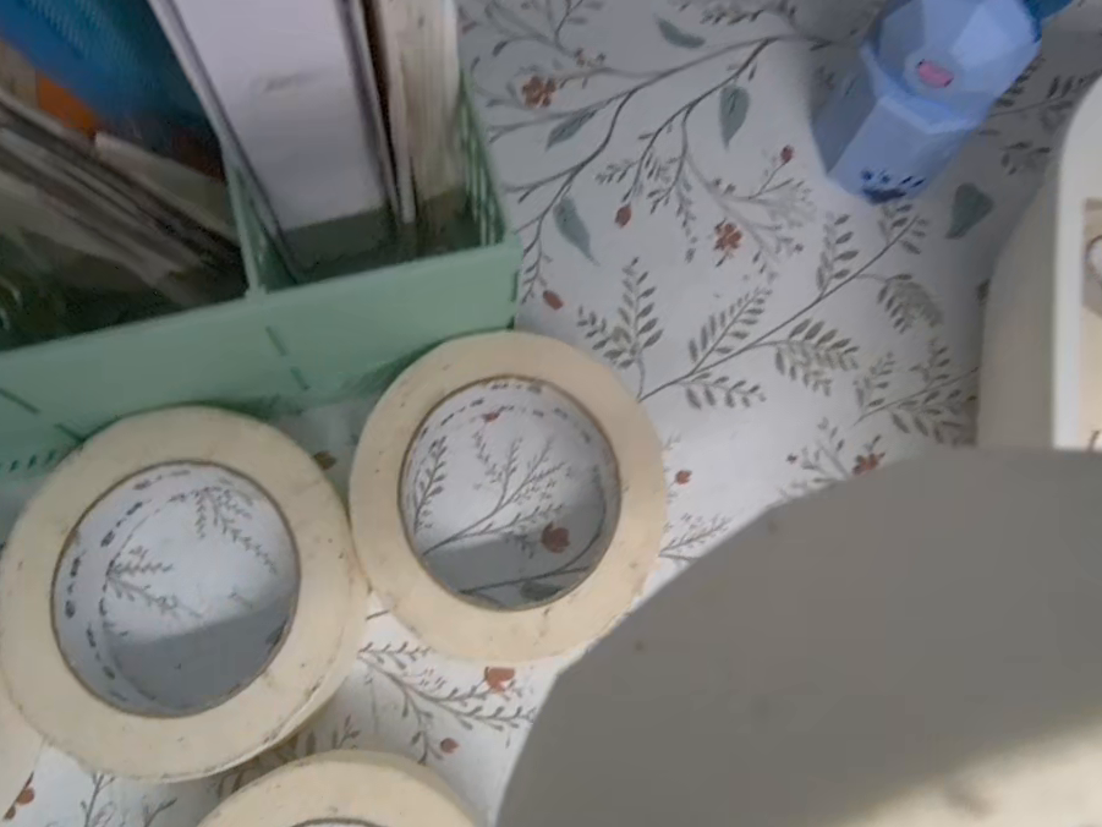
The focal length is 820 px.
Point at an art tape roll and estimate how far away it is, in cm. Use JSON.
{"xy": [511, 498], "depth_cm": 32.9}
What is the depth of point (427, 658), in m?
0.31
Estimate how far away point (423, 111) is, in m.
0.27
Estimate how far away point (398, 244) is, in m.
0.34
